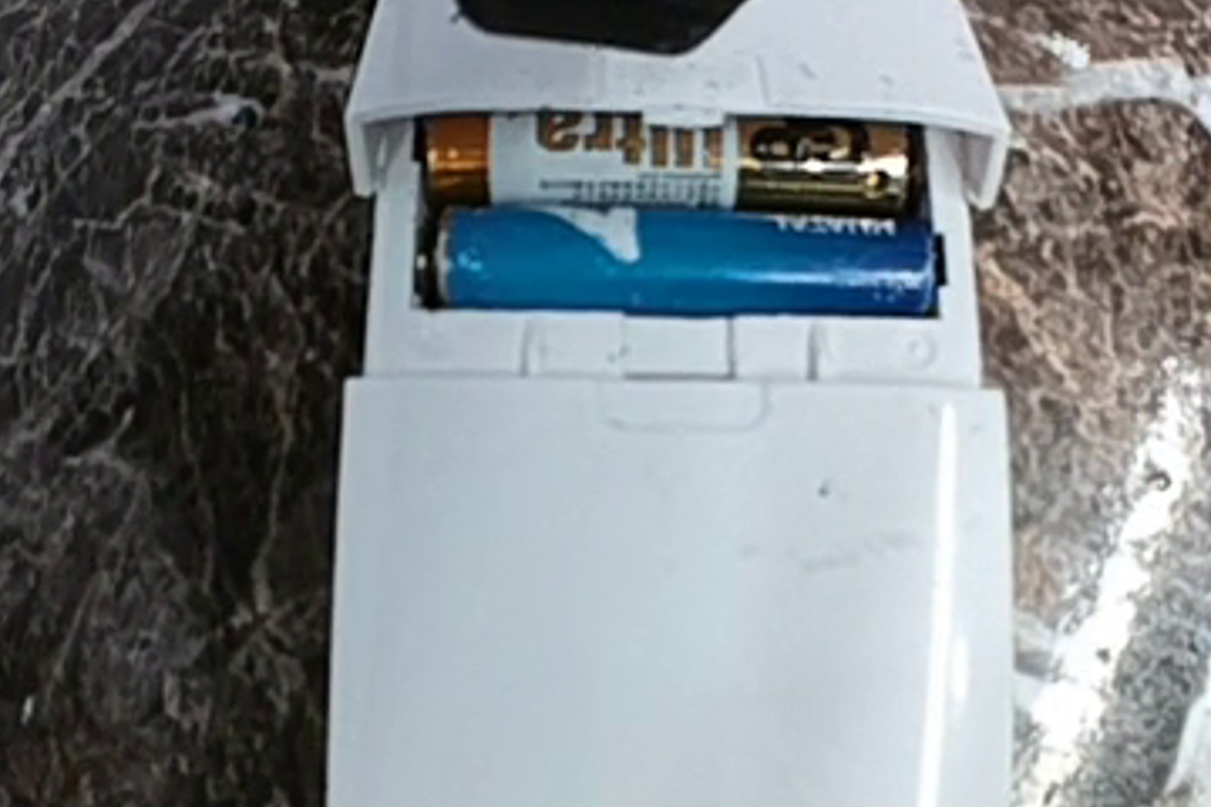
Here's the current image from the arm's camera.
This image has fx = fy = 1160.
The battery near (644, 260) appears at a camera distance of 9.4cm.
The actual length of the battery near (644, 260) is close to 4.3cm.
